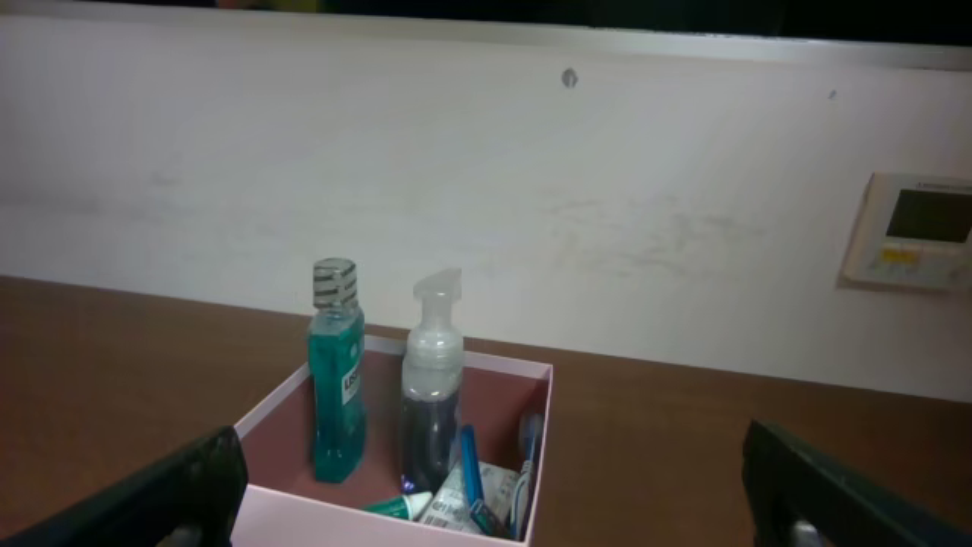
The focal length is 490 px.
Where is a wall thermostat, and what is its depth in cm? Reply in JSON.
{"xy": [908, 251], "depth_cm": 54.7}
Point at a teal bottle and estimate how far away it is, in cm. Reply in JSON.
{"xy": [336, 341], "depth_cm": 35.4}
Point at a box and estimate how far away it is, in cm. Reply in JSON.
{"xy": [298, 511], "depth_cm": 25.9}
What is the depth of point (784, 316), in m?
0.60
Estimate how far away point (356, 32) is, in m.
0.58
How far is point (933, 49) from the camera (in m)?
0.49
